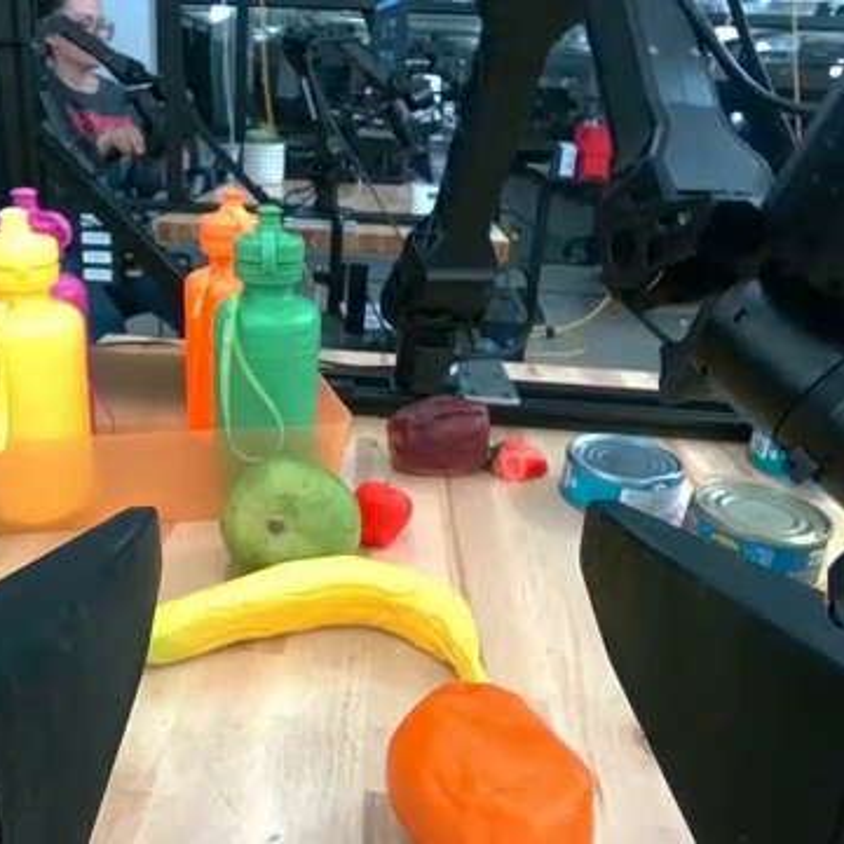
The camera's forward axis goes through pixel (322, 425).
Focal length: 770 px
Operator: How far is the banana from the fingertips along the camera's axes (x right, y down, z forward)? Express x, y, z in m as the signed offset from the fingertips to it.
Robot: [0.004, 0.073, 0.289]
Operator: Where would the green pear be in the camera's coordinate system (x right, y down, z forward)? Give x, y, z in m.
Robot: [-0.014, 0.058, 0.420]
